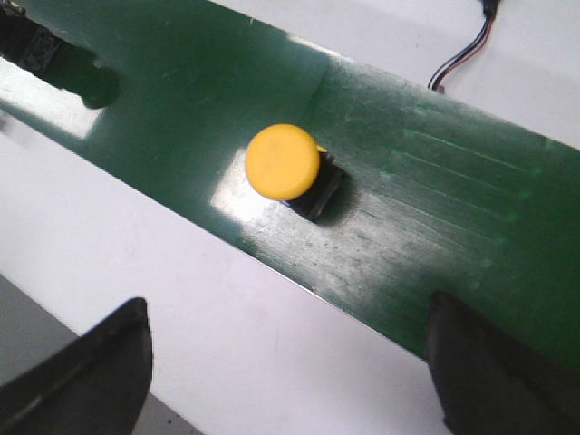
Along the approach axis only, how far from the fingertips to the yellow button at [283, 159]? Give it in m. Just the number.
0.108
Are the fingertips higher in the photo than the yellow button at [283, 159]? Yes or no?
No
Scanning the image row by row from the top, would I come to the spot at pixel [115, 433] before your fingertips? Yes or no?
No
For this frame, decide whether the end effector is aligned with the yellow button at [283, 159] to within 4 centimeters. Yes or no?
Yes
